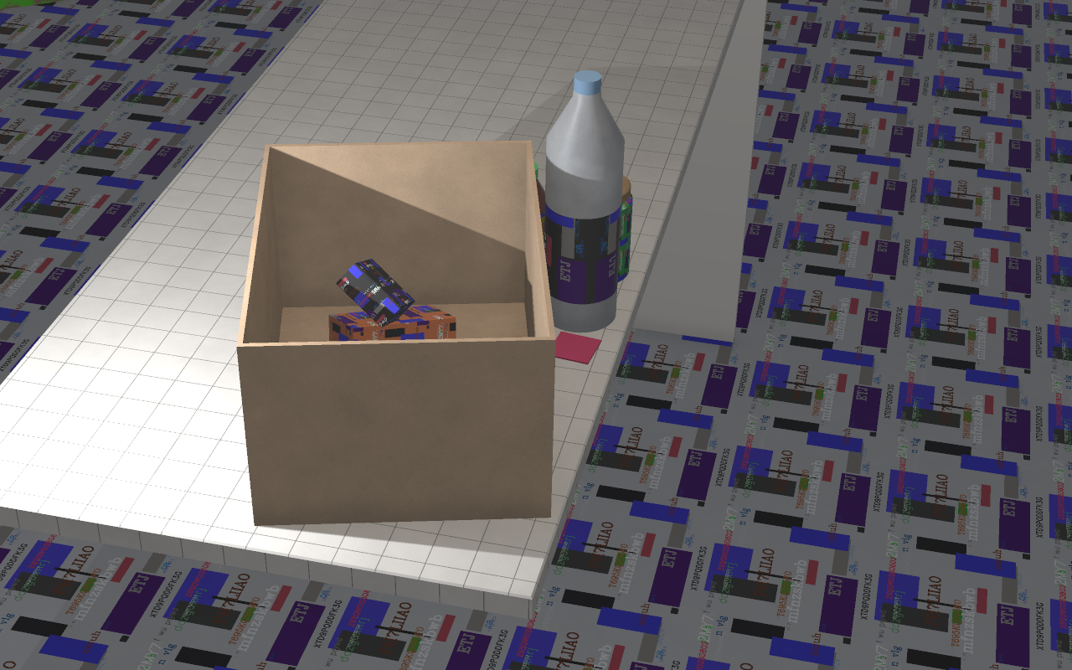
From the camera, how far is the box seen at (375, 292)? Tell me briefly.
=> The depth of the box seen at (375, 292) is 180 cm.
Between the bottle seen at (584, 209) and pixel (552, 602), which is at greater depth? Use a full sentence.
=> Looking at the bottle seen at (584, 209) and pixel (552, 602), the one further back is pixel (552, 602).
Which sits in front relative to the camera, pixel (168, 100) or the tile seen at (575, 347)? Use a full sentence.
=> Pixel (168, 100) and the tile seen at (575, 347) differ in depth, and the closer of them is the tile seen at (575, 347).
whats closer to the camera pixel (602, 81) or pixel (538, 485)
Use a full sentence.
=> Checking pixel (602, 81) against pixel (538, 485), the one with less depth is pixel (538, 485).
